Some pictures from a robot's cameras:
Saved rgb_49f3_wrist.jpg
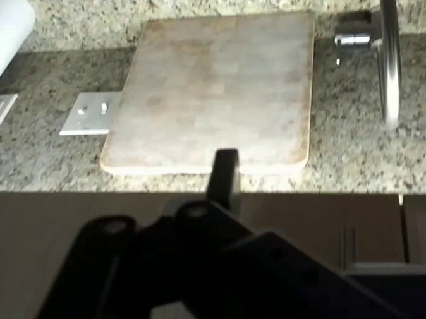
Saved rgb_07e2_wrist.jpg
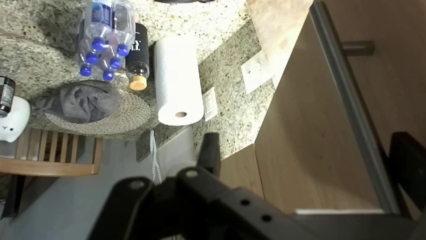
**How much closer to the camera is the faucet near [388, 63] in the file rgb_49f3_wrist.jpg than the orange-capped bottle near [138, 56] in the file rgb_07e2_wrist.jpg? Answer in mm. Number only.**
325

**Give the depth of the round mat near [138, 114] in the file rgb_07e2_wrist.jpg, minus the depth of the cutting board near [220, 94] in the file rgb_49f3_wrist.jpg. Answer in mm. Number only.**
413

